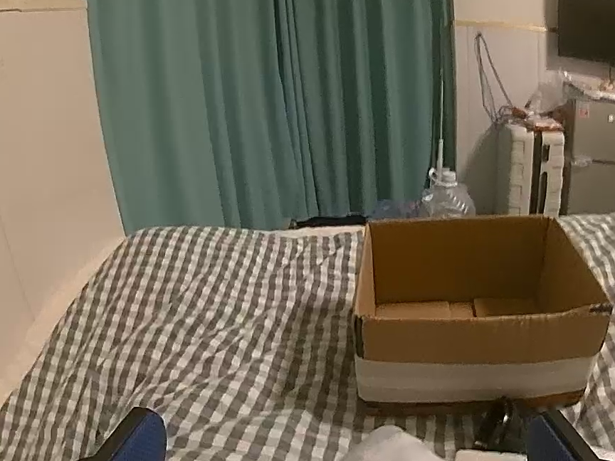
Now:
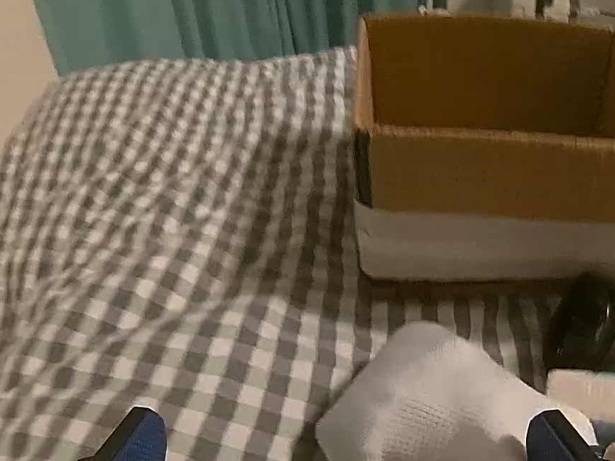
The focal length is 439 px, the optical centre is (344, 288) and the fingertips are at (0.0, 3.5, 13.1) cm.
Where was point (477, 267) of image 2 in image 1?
[431, 394]
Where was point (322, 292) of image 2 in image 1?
[333, 411]
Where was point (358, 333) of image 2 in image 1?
[354, 434]
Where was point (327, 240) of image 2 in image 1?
[338, 378]
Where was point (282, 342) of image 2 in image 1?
[308, 436]
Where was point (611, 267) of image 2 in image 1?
[520, 392]
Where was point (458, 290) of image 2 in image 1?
[420, 409]
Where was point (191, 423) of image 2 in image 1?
out of view
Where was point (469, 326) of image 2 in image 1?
[425, 431]
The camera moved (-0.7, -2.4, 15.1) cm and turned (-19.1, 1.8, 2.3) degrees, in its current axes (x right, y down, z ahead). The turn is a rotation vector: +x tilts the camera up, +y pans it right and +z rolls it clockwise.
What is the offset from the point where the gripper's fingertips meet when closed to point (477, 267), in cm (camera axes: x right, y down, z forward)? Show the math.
Match in image 1: (431, 394)
Lens distortion: small
With the camera's turn undone = (431, 394) rotated by (19.1, -1.8, -2.3) degrees = (416, 242)
Parallax in x = 416 - 477 = -61 px
Pixels from centre = 416 - 344 = 72 px
Depth = (focal length * move right - pixels from centre * move ahead) / parallax = (439 * (-0.7) - 72 * 15.1) / (-61) = (-307.3 - 1087.2) / (-61) = -1394.5 / (-61) = 22.9 cm
Right of the camera ≈ 7.2 cm
Down from the camera ≈ -1.1 cm
Offset = (right, down, depth) - fingertips = (7.2, -1.1, 22.9) - (0.0, 3.5, 13.1) = (7.2, -4.6, 9.8) cm
Between the fingers? no
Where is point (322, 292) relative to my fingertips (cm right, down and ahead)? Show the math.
Match in image 1: (333, 411)
Lens distortion: too large to triangulate
Depth by eye ≈ 24.8 cm
Right of the camera = (x - centre x) * depth / focal length = (322 - 344) * 24.8 / 439 = -1.2 cm
Down from the camera = (y - centre y) * depth / focal length = (292 - 288) * 24.8 / 439 = 0.2 cm
Offset = (right, down, depth) - fingertips = (-1.2, 0.2, 24.8) - (0.0, 3.5, 13.1) = (-1.2, -3.3, 11.7) cm
Between the fingers? no
